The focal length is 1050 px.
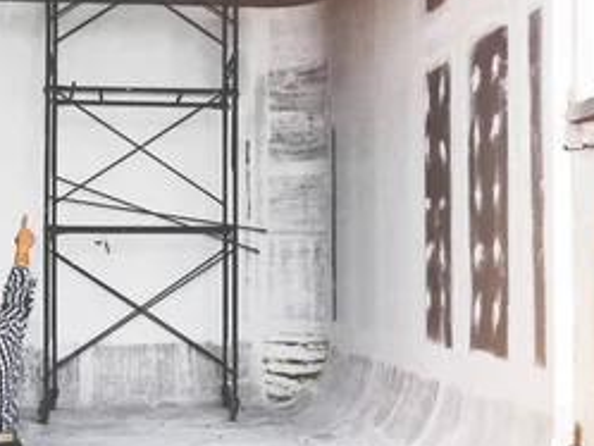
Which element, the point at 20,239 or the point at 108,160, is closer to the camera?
the point at 20,239

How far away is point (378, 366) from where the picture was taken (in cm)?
1065

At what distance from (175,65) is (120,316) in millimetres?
3199

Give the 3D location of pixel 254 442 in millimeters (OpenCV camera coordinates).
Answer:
(-426, 2171, 10302)

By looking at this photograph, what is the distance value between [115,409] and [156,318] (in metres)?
1.21

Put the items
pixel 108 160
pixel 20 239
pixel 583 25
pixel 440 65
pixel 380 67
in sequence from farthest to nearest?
pixel 108 160 → pixel 380 67 → pixel 440 65 → pixel 583 25 → pixel 20 239

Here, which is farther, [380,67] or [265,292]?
[265,292]

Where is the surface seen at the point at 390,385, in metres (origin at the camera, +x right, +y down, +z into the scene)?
(0.90, 1.57, 10.12)

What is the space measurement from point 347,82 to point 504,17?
15.8 feet

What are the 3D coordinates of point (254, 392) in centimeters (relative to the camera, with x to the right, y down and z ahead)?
(-54, 210, 1295)

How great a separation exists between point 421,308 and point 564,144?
118 inches

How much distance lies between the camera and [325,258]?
13140mm

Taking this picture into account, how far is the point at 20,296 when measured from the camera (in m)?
4.62

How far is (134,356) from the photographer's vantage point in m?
12.8

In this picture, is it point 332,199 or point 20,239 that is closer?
point 20,239

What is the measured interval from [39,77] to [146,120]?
1.41 m

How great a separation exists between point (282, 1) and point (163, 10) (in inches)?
63.7

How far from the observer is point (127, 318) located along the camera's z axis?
12.7 meters

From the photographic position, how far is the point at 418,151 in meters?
9.35

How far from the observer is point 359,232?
11.6m

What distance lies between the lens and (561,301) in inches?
259

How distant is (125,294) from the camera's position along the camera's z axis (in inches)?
508

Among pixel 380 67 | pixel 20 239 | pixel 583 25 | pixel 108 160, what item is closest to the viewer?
pixel 20 239
